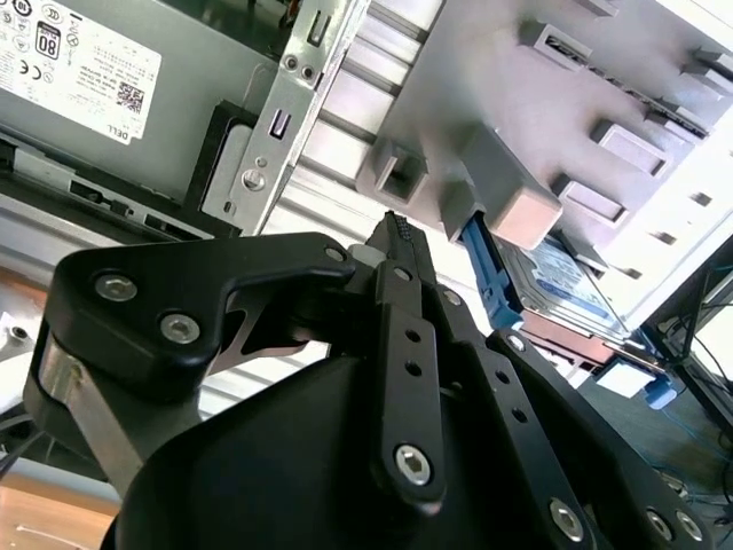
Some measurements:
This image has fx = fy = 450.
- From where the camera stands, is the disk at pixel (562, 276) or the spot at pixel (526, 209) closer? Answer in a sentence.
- The nearer one is the spot at pixel (526, 209).
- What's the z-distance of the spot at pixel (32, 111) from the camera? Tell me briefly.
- Maybe 7.5 inches.
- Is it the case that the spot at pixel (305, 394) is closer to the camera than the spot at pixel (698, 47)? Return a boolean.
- true
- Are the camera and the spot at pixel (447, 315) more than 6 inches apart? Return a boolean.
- false
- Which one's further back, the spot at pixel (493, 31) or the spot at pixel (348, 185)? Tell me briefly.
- Probably the spot at pixel (348, 185).
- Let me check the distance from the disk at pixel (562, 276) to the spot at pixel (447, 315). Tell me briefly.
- Approximately 8.5 inches.
